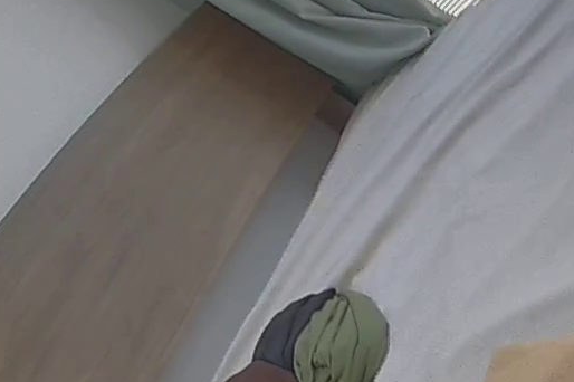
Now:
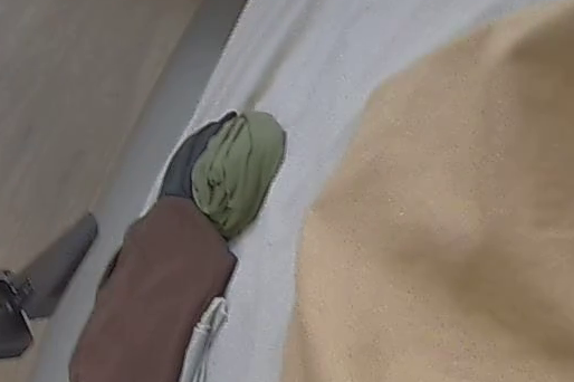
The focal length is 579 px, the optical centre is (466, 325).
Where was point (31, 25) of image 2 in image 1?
[132, 157]
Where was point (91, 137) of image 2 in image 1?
[180, 272]
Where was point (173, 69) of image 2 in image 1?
[261, 212]
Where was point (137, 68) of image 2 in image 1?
[228, 209]
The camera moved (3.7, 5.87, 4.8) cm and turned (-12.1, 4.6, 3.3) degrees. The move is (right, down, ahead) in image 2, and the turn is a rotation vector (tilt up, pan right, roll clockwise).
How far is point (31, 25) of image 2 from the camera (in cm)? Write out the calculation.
In image 1: (132, 157)
Lens distortion: too large to triangulate
Depth by eye ≈ 84.4 cm
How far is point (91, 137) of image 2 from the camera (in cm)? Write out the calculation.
In image 1: (180, 272)
Lens distortion: too large to triangulate
Depth by eye ≈ 90.4 cm
